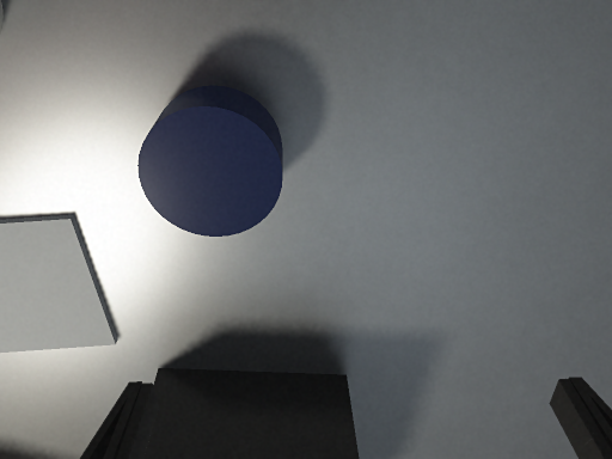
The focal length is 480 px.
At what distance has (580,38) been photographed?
20.3 cm

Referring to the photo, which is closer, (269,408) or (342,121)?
(342,121)

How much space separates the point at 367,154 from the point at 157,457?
18.3 centimetres

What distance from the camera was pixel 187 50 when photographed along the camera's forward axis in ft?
0.650

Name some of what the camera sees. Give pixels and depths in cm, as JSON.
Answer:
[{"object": "tile", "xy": [49, 287], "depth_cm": 25.2}, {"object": "cap", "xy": [213, 161], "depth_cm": 19.3}]

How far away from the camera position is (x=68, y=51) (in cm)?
19.6

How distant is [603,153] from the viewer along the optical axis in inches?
9.10

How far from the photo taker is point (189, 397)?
0.277 m

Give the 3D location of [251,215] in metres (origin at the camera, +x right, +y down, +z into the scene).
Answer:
(-0.023, -0.006, 0.207)

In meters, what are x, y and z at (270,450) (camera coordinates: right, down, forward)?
(-0.018, 0.116, 0.254)

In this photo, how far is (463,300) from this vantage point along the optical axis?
0.904ft

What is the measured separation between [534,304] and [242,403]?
17.8 cm

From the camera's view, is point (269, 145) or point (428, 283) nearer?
point (269, 145)

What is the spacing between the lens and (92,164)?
0.729ft

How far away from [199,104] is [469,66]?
115mm

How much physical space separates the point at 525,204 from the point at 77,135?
216mm

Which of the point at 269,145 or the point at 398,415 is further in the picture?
the point at 398,415

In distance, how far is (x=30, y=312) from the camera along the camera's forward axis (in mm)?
261
